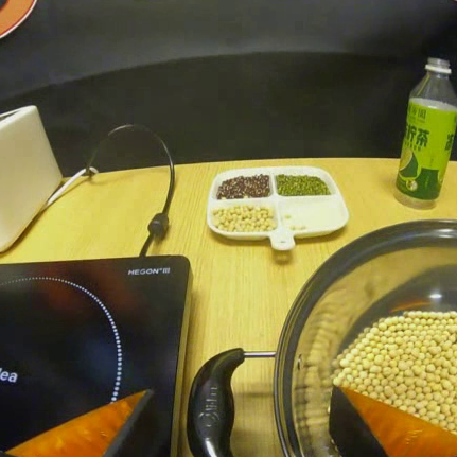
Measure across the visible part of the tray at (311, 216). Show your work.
Actual size ≈ 15.4 cm
Edge pixels: (207, 208), (346, 208)
Size in the image = 346 - 207 = 139 px
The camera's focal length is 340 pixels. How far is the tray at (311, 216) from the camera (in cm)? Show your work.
Distance from the camera = focal length · actual size / size in the image = 340 · 15.4 / 139 = 37.7 cm
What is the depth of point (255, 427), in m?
0.185
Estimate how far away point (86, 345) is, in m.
0.194
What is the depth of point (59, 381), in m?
0.170
